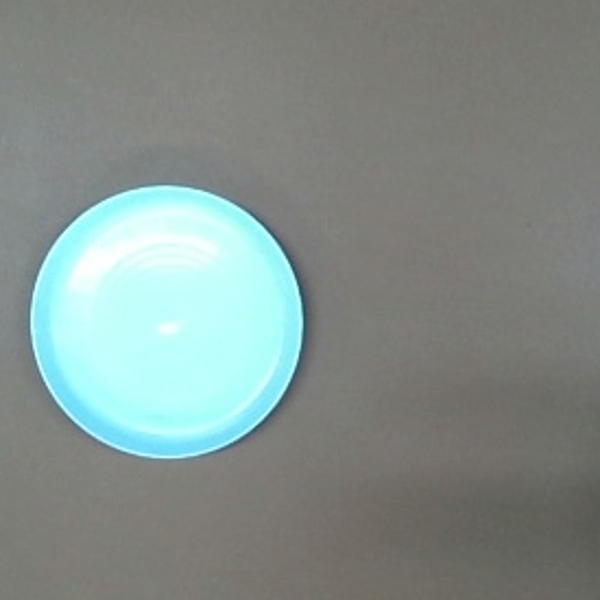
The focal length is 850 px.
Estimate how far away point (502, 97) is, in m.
0.582
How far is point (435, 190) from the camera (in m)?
0.587
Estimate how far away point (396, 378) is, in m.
0.597
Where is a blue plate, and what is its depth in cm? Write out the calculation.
Position in the image: (164, 300)
Edges: (31, 321), (302, 321)
Size in the image = 302 - 31 = 271 px
Physical size ≈ 18.6 cm
Distance = focal length × physical size / size in the image = 850 × 18.6 / 271 = 58.3 cm
